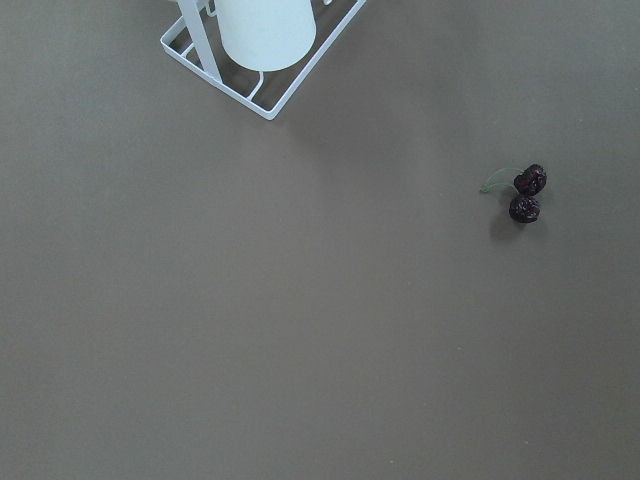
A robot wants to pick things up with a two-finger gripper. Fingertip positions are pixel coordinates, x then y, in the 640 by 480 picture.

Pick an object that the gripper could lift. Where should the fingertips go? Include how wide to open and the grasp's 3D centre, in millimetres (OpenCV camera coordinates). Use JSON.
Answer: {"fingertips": [[498, 190], [548, 202]], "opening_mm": 45, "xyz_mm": [184, -42, 422]}

